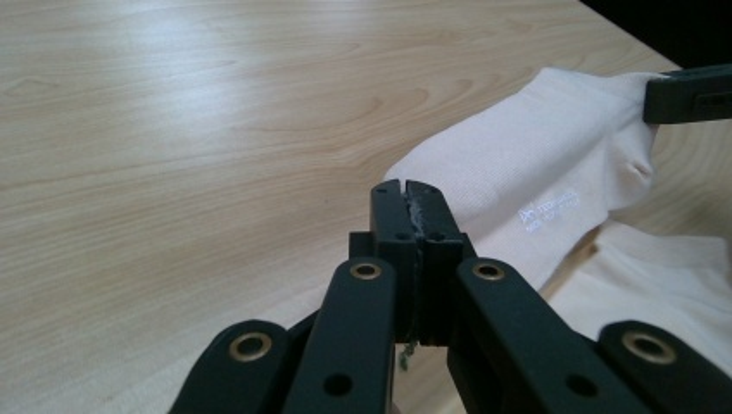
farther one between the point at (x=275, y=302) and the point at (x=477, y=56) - the point at (x=477, y=56)
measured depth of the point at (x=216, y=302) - 14.1 cm
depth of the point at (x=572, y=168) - 16.8 cm
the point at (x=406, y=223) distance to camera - 8.6 cm
